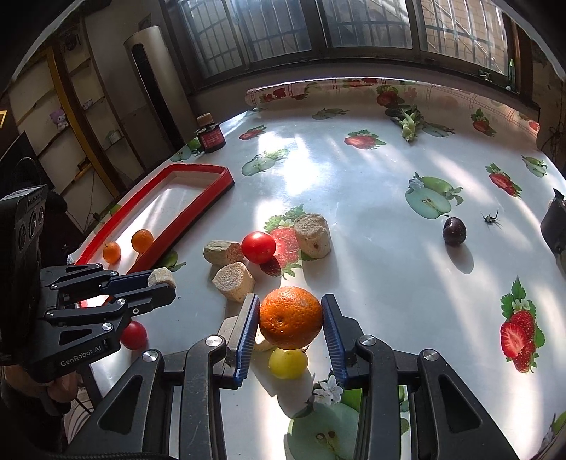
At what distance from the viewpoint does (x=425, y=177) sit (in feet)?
0.817

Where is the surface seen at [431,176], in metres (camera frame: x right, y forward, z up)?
(0.200, 0.247, 0.094)

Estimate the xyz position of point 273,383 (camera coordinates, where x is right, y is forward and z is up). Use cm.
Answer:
(-1.1, 13.9, -10.4)

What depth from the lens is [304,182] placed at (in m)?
0.289

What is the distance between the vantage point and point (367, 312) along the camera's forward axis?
0.160m

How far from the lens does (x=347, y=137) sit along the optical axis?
360 millimetres

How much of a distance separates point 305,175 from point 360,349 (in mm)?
267

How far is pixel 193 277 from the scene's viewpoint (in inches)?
8.75

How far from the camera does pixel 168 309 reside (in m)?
0.201

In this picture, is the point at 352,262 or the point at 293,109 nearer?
the point at 352,262

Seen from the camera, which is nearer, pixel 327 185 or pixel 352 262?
pixel 352 262

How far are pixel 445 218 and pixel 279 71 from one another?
1531 millimetres

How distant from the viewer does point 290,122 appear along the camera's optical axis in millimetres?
477

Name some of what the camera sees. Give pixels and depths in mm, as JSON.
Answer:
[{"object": "fruit-print tablecloth", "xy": [371, 184], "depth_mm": 258}, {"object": "yellow-green grape", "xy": [287, 363], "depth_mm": 129}, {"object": "dark plum", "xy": [454, 231], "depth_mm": 165}]

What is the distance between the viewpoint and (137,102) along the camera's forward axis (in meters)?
1.334

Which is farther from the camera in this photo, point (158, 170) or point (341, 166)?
point (158, 170)

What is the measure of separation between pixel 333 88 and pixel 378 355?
573 millimetres

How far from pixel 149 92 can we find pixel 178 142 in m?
0.601
